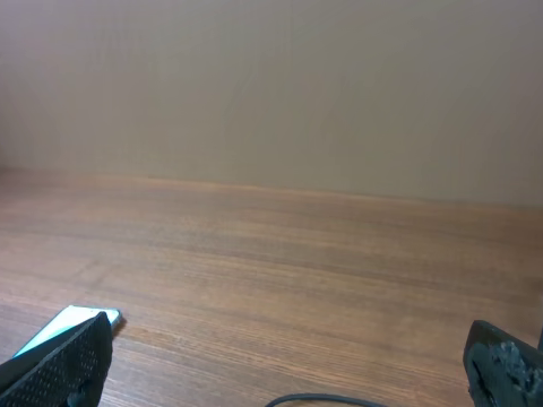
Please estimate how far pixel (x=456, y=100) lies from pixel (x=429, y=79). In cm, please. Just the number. 4.9
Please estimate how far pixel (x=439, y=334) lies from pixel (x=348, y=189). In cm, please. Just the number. 33.6
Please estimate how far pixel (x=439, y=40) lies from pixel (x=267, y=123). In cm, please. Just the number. 28.9
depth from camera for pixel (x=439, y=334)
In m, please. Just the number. 0.329
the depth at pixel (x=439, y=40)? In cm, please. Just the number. 49.0
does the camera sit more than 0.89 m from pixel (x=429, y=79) No
